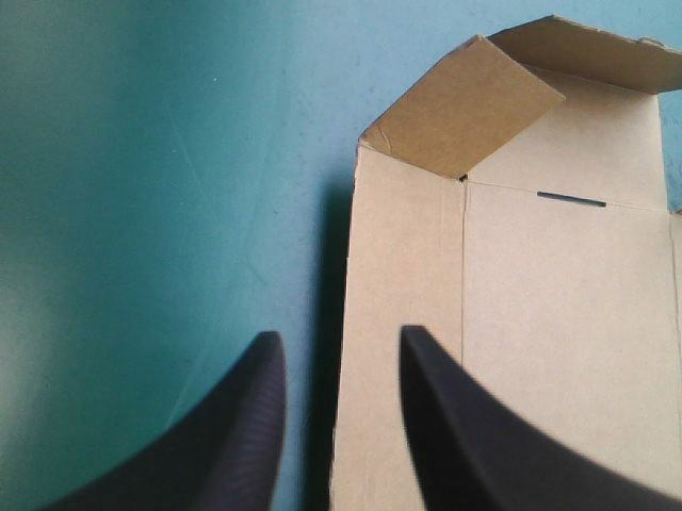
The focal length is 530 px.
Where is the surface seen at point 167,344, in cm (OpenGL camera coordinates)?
(-9.5, -6.5, -29.9)

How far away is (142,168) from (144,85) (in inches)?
2.11

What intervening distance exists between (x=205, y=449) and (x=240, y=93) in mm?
299

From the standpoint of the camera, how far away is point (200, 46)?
34.2 centimetres

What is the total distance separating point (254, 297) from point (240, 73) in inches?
5.78

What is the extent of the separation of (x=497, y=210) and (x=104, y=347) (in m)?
0.27

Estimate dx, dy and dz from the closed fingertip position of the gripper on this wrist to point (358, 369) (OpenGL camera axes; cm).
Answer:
(1.1, -5.2, -19.2)

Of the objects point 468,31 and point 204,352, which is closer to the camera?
point 204,352

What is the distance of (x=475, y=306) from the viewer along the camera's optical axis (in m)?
0.36

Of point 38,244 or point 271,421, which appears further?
point 38,244

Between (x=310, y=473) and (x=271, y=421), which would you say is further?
(x=310, y=473)

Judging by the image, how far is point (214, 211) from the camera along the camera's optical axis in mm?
323

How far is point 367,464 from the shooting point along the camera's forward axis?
30.2 cm

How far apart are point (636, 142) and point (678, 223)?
73 millimetres

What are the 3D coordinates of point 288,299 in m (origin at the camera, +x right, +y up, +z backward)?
(-0.030, -0.044, -0.325)

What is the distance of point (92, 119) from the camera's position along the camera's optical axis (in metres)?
0.31

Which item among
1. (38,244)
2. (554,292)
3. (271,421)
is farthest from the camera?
(554,292)

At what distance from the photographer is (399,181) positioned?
35.0 cm

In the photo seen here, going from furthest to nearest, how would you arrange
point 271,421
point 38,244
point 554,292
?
point 554,292 > point 38,244 > point 271,421

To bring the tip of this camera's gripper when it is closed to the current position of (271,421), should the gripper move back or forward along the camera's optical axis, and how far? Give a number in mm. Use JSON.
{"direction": "back", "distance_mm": 40}

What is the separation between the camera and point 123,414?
0.29 metres

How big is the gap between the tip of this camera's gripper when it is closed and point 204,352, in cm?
20.4

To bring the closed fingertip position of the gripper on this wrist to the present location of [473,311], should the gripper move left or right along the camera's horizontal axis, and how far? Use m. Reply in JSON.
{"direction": "right", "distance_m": 0.092}

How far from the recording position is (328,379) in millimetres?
322

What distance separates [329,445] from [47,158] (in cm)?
23.3

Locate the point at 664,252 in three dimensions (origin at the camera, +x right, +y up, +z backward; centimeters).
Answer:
(25.7, -1.8, -41.8)

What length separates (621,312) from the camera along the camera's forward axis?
395 millimetres
